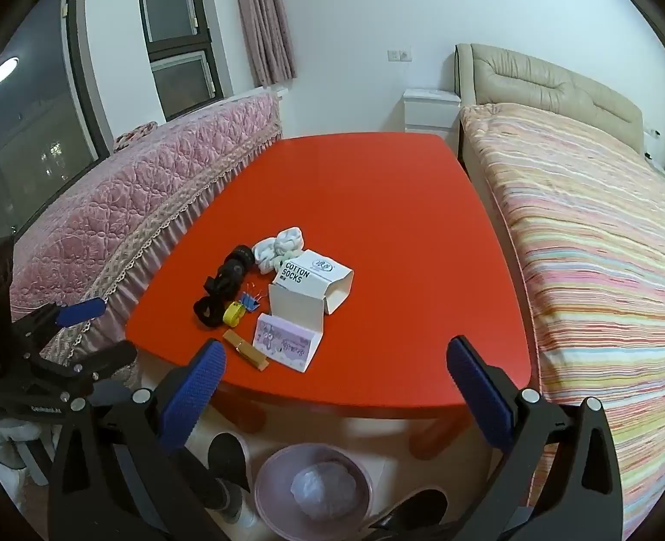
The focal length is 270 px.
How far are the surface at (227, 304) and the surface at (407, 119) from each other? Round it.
~156 cm
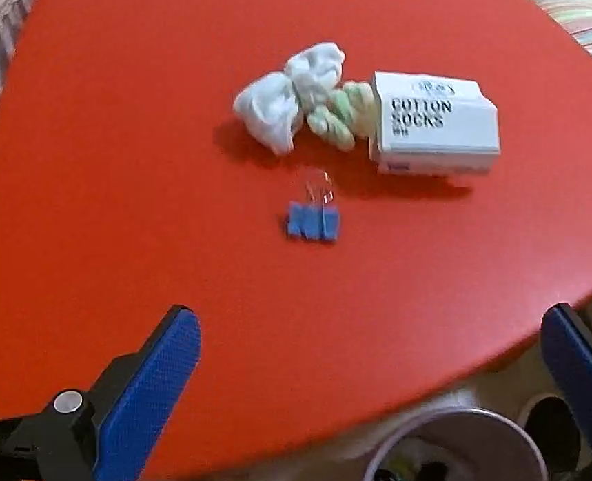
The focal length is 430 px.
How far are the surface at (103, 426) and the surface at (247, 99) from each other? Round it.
~20 cm
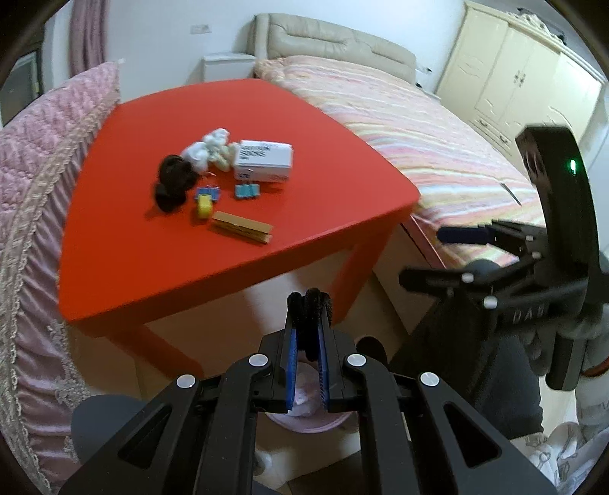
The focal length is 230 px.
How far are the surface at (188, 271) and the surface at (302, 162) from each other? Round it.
~23 cm
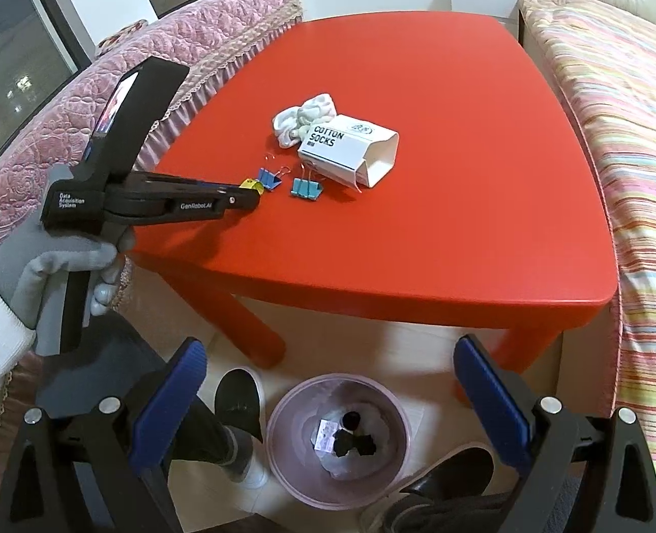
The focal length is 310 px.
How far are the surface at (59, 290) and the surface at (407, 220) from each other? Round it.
~26 cm
